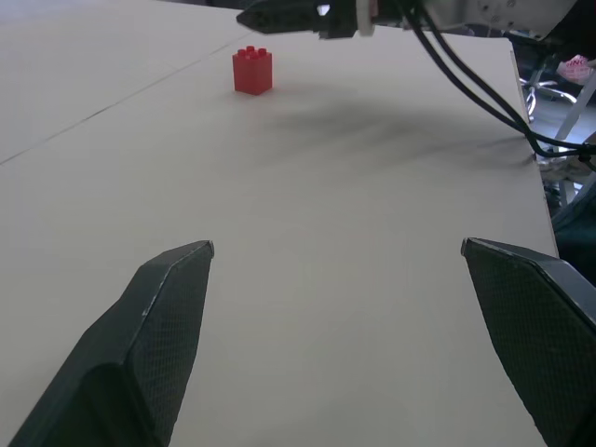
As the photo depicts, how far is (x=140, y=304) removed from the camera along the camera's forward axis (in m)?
0.066

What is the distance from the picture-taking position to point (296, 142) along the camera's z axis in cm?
32.3

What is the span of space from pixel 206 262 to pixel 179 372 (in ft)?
0.097

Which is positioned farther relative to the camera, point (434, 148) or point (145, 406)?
point (434, 148)

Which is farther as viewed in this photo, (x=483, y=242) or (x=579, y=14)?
(x=579, y=14)

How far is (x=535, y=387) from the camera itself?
0.233 ft

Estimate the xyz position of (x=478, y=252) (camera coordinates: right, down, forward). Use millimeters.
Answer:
(46, 7, 93)

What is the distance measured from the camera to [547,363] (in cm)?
6.8

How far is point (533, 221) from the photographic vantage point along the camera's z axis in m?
0.256

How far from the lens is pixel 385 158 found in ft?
0.999

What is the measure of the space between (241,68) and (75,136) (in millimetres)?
174

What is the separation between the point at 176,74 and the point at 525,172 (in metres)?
0.388

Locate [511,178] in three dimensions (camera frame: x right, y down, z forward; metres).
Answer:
(0.172, -0.038, 0.293)

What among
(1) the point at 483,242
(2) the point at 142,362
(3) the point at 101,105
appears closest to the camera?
(2) the point at 142,362

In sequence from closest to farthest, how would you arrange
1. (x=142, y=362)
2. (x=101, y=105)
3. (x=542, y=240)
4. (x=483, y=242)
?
(x=142, y=362) < (x=483, y=242) < (x=542, y=240) < (x=101, y=105)

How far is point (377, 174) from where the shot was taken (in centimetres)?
28.7

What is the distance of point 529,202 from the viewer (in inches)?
10.72

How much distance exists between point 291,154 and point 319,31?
11.5cm

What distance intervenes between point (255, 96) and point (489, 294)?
0.357 meters

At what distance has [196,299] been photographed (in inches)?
3.35

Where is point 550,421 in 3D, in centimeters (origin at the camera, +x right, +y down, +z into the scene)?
(4.7, 3.7, 6.7)

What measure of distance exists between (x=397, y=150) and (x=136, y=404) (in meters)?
0.294

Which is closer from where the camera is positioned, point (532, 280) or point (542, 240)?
point (532, 280)
